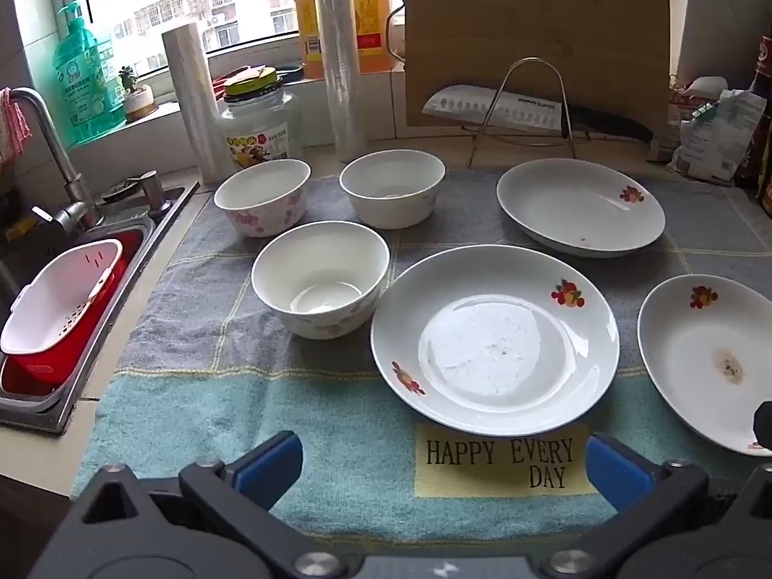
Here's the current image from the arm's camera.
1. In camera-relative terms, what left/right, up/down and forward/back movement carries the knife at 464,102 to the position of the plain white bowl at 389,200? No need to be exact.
left 8 cm, then down 16 cm, then back 9 cm
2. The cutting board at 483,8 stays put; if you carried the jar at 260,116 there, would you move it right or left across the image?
right
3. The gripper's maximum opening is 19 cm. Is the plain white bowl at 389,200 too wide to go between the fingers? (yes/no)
no
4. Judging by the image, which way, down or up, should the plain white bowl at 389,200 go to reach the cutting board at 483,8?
up
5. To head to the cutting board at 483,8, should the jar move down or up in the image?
up
